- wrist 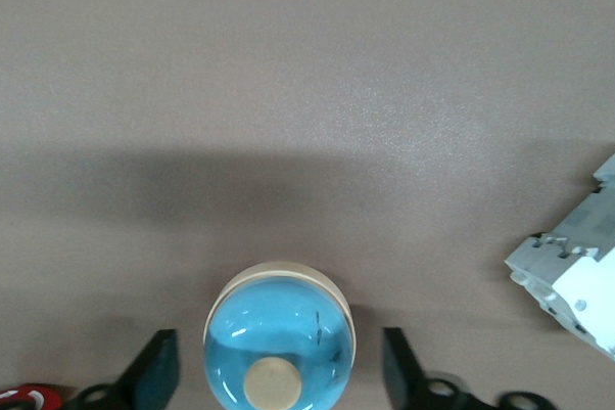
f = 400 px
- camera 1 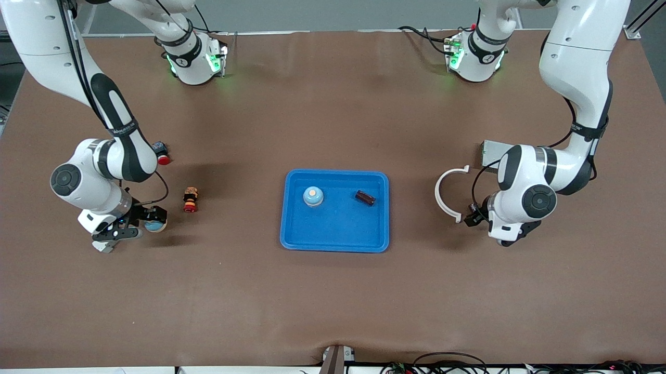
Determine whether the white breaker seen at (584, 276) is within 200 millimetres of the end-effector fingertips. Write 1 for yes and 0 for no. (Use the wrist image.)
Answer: 1
